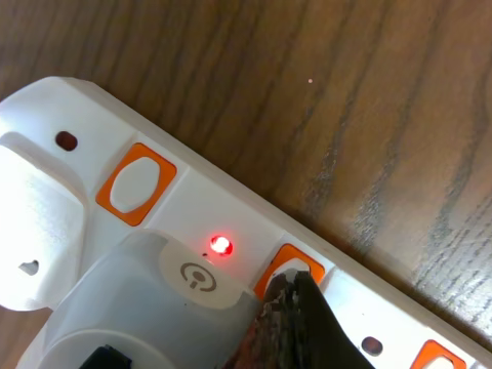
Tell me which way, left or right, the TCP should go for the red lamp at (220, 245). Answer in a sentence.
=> For alignment with the red lamp at (220, 245), the direction of travel is left.
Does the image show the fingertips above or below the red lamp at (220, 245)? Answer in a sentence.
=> In the image, the fingertips are below the red lamp at (220, 245).
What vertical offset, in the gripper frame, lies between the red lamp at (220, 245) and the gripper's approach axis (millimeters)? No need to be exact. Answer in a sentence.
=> Seen from the wrist camera, the red lamp at (220, 245) sits off the gripper axis vertically, at 12 millimetres up.
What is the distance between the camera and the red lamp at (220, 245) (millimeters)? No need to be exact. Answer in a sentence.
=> In this image, the depth of the red lamp at (220, 245) is roughly 100 millimetres.
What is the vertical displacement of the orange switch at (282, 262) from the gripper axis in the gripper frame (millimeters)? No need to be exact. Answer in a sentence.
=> According to the wrist camera, the orange switch at (282, 262) sits relative to the claw's center line at 6 millimetres up.
